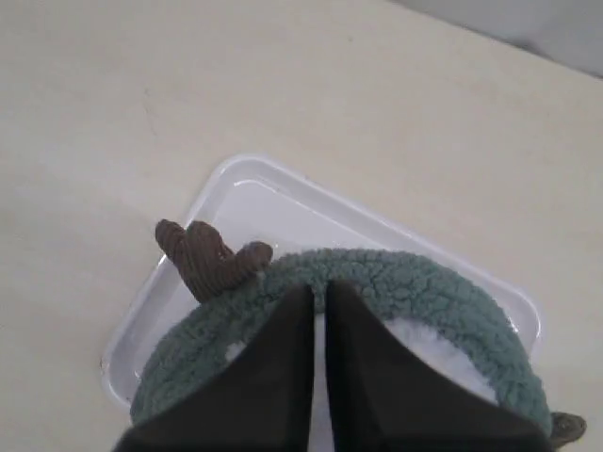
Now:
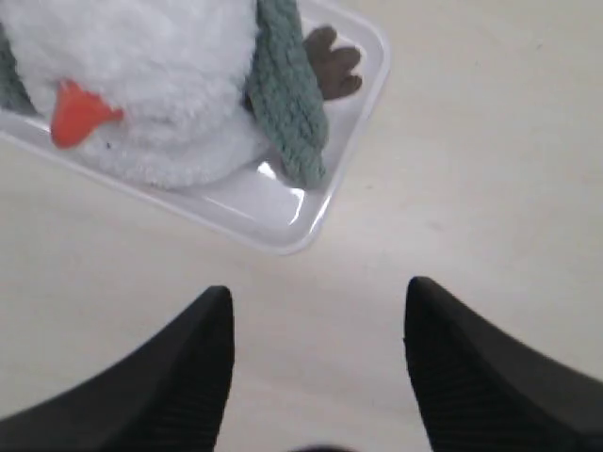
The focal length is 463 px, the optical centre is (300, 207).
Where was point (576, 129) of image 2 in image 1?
out of view
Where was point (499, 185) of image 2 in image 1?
out of view
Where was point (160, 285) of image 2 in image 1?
out of view
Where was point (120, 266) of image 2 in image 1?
out of view
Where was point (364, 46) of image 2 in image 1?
[504, 311]
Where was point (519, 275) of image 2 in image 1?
out of view
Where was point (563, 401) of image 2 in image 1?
on the gripper
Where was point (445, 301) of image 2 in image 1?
on the gripper
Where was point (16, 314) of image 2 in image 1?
out of view
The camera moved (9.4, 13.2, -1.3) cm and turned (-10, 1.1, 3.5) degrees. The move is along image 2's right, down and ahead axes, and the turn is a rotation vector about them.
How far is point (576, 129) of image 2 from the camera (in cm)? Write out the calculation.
Same point in image 1: out of view, so can't triangulate
Depth ~ 37.7 cm
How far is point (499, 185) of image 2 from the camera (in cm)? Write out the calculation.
Same point in image 1: out of view, so can't triangulate
Depth ~ 36.9 cm
